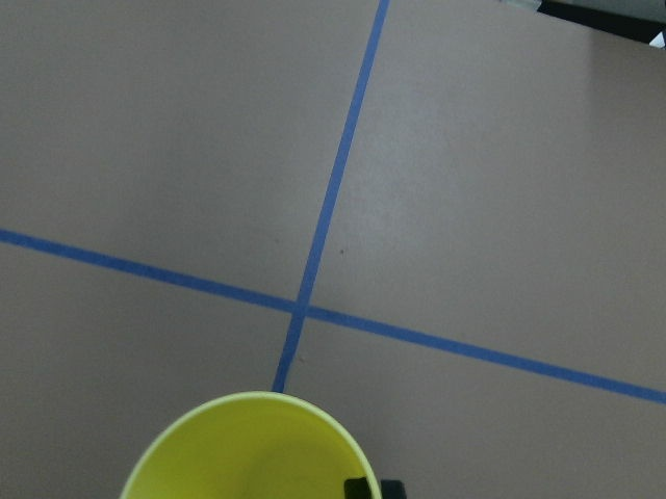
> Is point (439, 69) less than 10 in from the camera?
No.
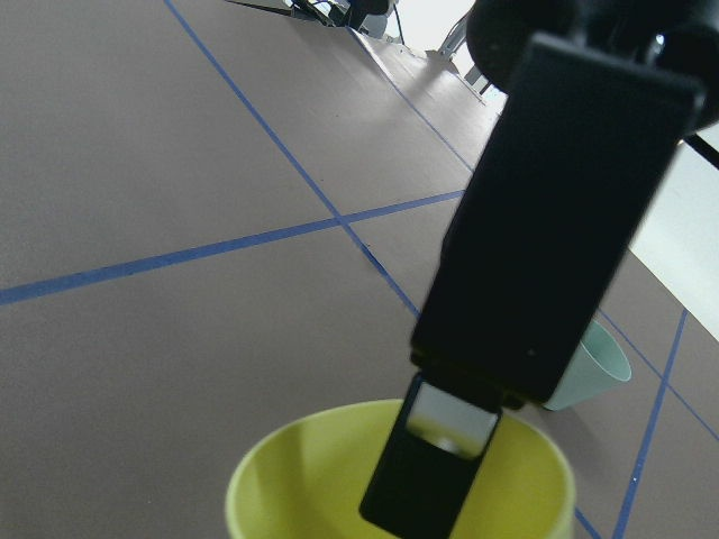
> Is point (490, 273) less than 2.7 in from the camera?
No.
